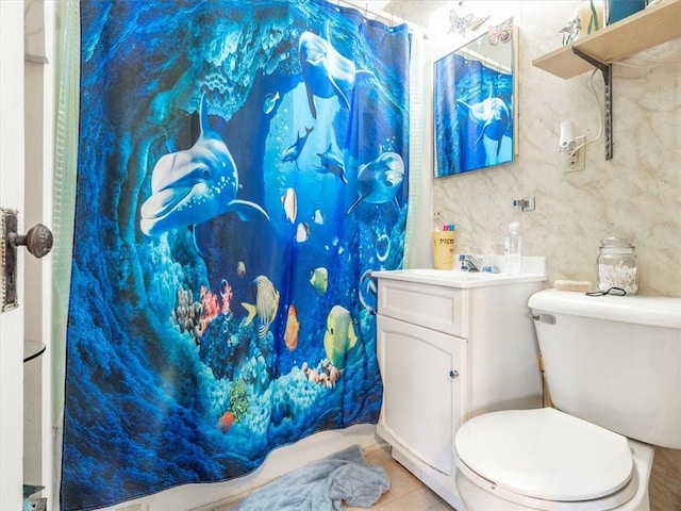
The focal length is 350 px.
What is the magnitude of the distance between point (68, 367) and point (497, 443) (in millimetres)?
1172

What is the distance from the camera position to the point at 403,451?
53.1 inches

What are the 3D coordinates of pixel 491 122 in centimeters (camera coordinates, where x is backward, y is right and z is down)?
(-146, 63, -55)

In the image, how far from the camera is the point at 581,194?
1198 millimetres

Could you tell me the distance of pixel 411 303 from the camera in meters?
1.34

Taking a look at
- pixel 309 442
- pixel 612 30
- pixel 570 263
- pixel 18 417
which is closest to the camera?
pixel 18 417

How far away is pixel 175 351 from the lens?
1.12 m

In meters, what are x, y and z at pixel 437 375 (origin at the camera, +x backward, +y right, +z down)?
(-1.21, 0.34, 0.41)

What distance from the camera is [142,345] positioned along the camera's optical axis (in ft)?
3.53

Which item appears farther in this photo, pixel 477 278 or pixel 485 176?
pixel 485 176

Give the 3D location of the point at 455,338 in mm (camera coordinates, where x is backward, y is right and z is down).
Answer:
(-1138, 376, 269)

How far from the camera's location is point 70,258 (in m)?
0.98

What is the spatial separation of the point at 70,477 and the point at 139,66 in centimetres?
121

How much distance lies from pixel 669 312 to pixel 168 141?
1.44 meters

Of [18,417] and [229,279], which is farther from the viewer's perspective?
[229,279]

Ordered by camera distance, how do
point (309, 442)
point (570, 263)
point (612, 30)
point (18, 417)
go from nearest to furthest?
point (18, 417)
point (612, 30)
point (570, 263)
point (309, 442)

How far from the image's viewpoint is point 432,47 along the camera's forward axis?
1728 mm

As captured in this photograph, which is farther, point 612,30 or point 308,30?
point 308,30

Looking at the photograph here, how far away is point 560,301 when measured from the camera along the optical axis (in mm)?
1032

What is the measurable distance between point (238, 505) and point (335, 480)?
1.16ft

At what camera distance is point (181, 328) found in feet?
3.71

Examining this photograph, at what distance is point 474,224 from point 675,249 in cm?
68

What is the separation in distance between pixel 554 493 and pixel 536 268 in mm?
814
